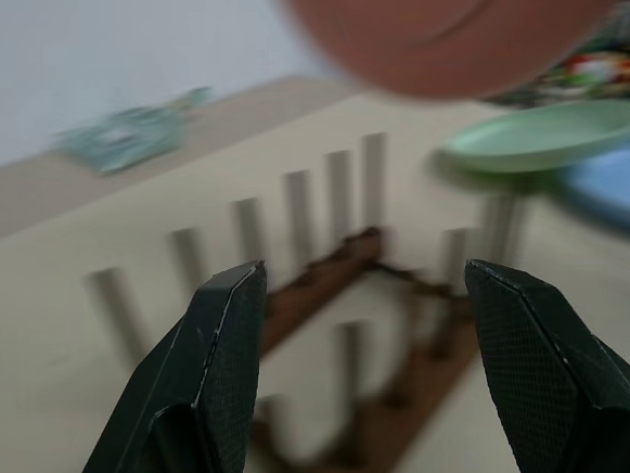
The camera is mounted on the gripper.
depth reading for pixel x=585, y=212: 36 cm.
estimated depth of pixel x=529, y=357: 7 cm.
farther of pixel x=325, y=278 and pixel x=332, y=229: Pixel x=332, y=229.
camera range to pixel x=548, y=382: 7 cm.
